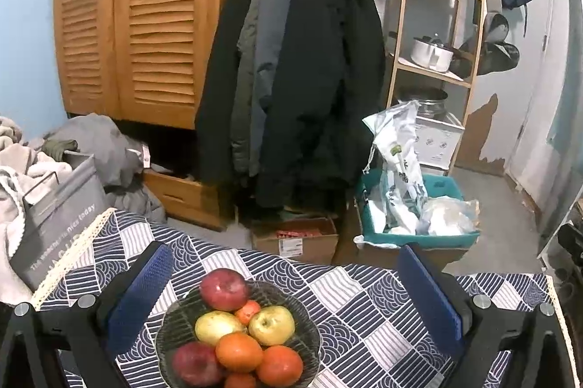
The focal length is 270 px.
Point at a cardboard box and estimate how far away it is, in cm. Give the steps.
Position in the image: (294, 240)
Edges: (252, 241), (337, 241)
Size in the image = 337 - 252 = 85 px
Actual size ≈ 27.9 cm
Depth = focal length × actual size / size in the image = 270 × 27.9 / 85 = 88.6 cm
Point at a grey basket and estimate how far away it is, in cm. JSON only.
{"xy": [60, 216], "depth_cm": 42.7}
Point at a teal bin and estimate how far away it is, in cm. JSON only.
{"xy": [414, 216], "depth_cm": 68.4}
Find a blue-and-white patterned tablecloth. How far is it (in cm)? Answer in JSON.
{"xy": [378, 348], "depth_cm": 34.8}
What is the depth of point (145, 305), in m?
0.081
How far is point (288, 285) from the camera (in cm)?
45.6
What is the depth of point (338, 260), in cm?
84.5
